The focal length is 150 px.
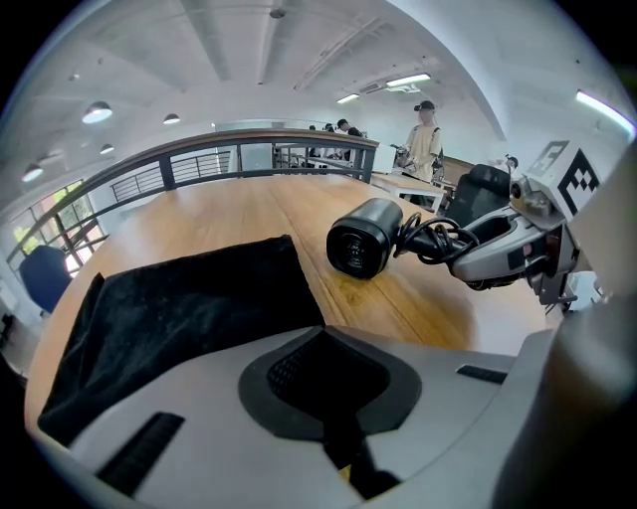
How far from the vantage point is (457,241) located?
14.0 cm

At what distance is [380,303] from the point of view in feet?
0.499

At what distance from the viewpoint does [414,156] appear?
1.399 meters

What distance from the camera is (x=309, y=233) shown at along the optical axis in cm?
25.6

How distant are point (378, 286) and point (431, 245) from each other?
0.258 feet

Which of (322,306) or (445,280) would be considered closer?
(322,306)

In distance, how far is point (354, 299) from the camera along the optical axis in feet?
0.508

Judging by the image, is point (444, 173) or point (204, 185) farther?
point (444, 173)

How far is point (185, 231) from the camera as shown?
0.783 ft

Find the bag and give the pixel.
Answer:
(179, 308)

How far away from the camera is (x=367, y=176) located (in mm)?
985

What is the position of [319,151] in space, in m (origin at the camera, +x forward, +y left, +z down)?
(3.505, -0.018, -2.667)

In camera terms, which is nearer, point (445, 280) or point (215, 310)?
point (215, 310)

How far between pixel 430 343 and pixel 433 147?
197.2 centimetres

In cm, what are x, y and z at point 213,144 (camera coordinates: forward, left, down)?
(56.1, 52.7, -54.3)

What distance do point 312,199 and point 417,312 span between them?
1.196 ft

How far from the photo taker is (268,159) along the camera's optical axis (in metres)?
5.156

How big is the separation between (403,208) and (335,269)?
37.5 centimetres
